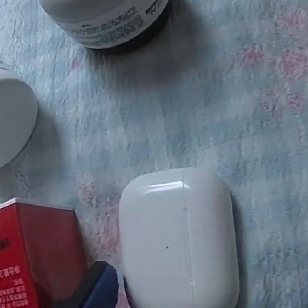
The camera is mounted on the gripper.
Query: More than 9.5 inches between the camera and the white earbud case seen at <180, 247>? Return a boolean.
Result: false
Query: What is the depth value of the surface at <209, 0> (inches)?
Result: 5.8
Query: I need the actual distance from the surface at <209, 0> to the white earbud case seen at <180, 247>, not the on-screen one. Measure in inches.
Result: 4.4
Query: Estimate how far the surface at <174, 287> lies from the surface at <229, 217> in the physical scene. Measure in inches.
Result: 1.3
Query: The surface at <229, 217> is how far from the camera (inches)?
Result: 4.6
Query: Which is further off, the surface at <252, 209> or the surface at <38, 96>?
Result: surface at <38, 96>
